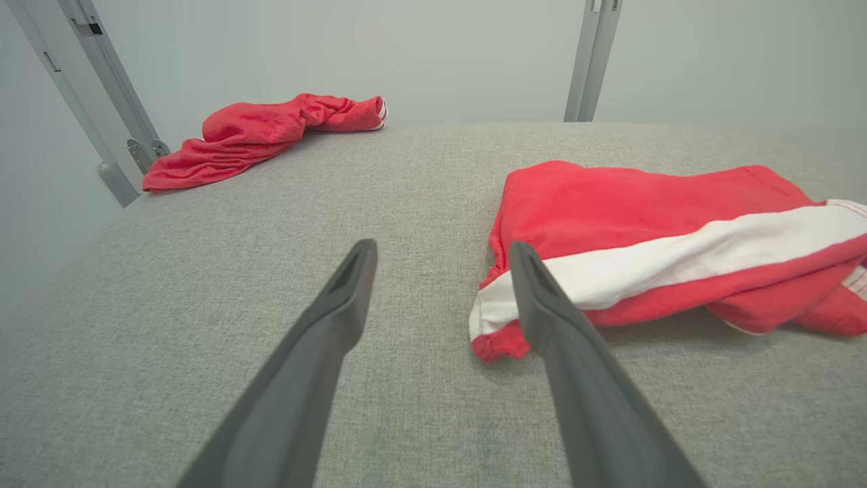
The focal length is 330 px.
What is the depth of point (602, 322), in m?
0.158
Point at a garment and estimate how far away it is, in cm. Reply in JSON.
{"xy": [251, 131], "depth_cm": 34.3}
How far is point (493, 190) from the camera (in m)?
0.290
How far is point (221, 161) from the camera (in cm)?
34.5
